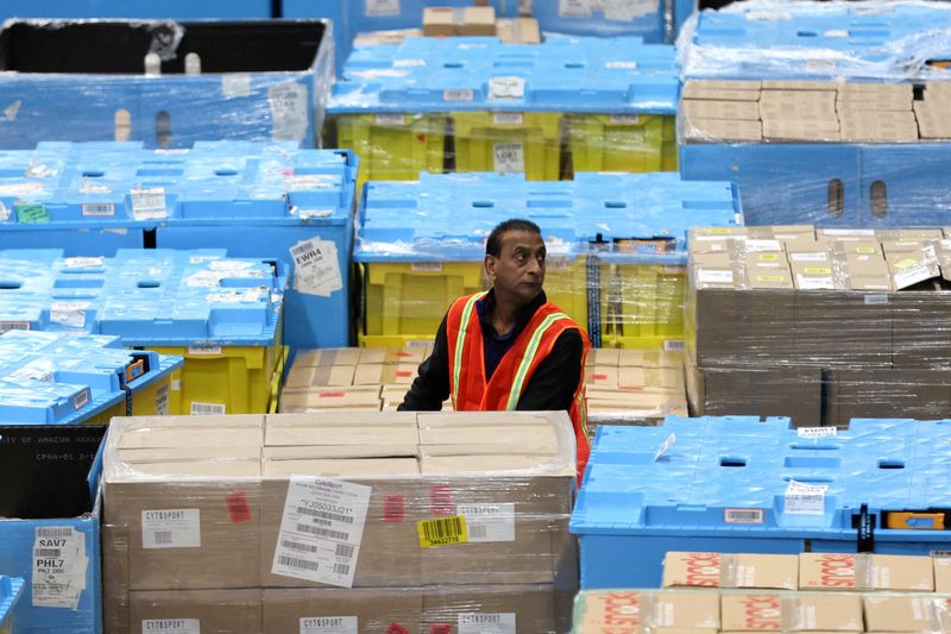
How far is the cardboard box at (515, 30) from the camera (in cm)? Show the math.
Edge pixels: (495, 30), (540, 31)
Actual size ≈ 28.9 cm
Size in pixels = √((540 − 495)² + (31 − 30)²) = 45 px
Focal length ≈ 3840 px
Depth = focal length × actual size ÷ size in pixels = 3840 × 28.9 ÷ 45 = 2466.1 cm
